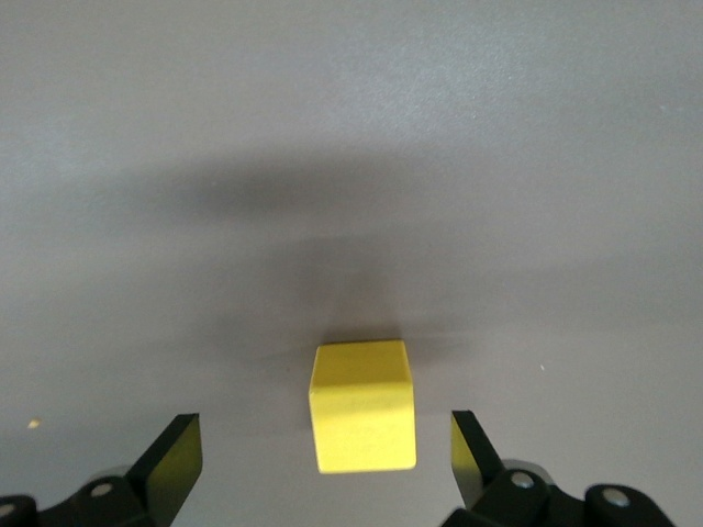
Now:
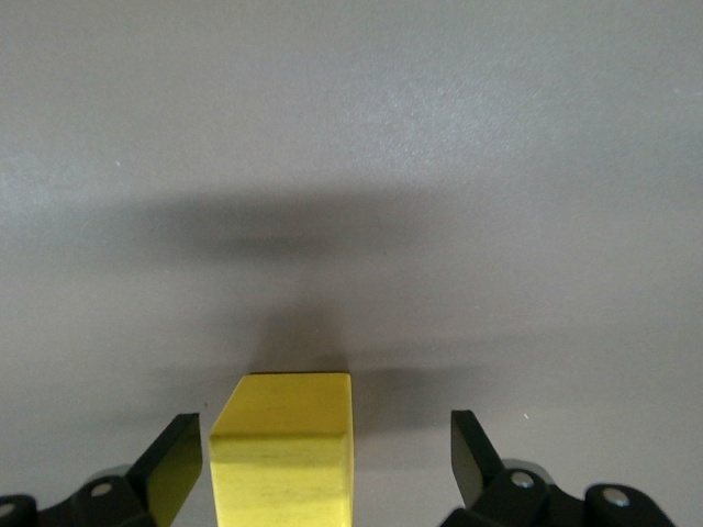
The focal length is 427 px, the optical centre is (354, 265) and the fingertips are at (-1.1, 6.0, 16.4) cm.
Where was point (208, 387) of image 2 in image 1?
[289, 356]
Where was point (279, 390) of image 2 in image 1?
[351, 355]
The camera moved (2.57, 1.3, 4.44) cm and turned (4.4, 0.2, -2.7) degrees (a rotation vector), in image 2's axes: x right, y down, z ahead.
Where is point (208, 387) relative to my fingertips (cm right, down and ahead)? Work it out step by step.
Same point in image 1: (289, 356)
Lens distortion: small
Without the rotation = (289, 356) rotated by (-4.4, -0.2, 2.7) degrees = (281, 388)
Disparity in x = 281 − 208 = 73 px
Pixels from centre = 281 − 354 = -73 px
Depth = (focal length × move right − pixels from centre × move ahead) ÷ disparity = (427 × 2.57 − (-73) × 4.44) ÷ 73 = (1097.39 − (-324.12)) ÷ 73 = 1421.51 ÷ 73 = 19.5 cm
Right of the camera = (x − centre x) × depth ÷ focal length = (208 − 354) × 19.5 ÷ 427 = -6.7 cm
Down from the camera = (y − centre y) × depth ÷ focal length = (387 − 265) × 19.5 ÷ 427 = 5.6 cm
From the fingertips = (right, down, depth) − fingertips = (-6.7, 5.6, 19.5) − (-1.1, 6.0, 16.4) = (-5.6, -0.4, 3.1) cm
Between the fingers? no
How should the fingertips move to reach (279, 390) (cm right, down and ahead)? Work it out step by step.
Same point in image 1: (351, 355)
Lens distortion: small
Without the rotation = (351, 355) rotated by (-4.4, -0.2, 2.7) degrees = (344, 390)
Disparity in x = 344 − 279 = 65 px
Pixels from centre = 344 − 354 = -10 px
Depth = (focal length × move right − pixels from centre × move ahead) ÷ disparity = (427 × 2.57 − (-10) × 4.44) ÷ 65 = (1097.39 − (-44.4)) ÷ 65 = 1141.79 ÷ 65 = 17.6 cm
Right of the camera = (x − centre x) × depth ÷ focal length = (279 − 354) × 17.6 ÷ 427 = -3.1 cm
Down from the camera = (y − centre y) × depth ÷ focal length = (390 − 265) × 17.6 ÷ 427 = 5.2 cm
From the fingertips = (right, down, depth) − fingertips = (-3.1, 5.2, 17.6) − (-1.1, 6.0, 16.4) = (-2.0, -0.8, 1.2) cm
Between the fingers? maybe
